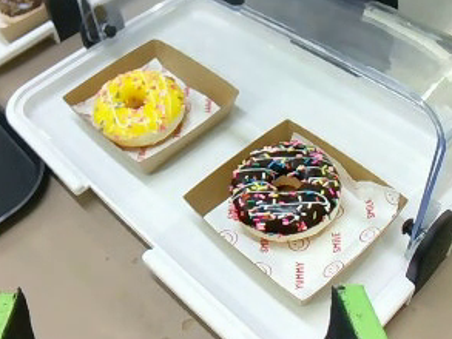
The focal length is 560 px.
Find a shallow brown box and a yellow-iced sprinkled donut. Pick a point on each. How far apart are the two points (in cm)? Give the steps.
Shallow brown box: pixel (175, 60), depth ≈ 61.4 cm
Yellow-iced sprinkled donut: pixel (141, 105), depth ≈ 57.7 cm
Offset in the image plane ≈ 6.0 cm
Depth offset = 61.4 − 57.7 = 3.7 cm
Distance = √(offset in the image plane² + depth offset²) = √(6.0² + 3.7²) = 7.0 cm
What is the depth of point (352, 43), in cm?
35.6
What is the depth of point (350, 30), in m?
0.367
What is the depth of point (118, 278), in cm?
46.2
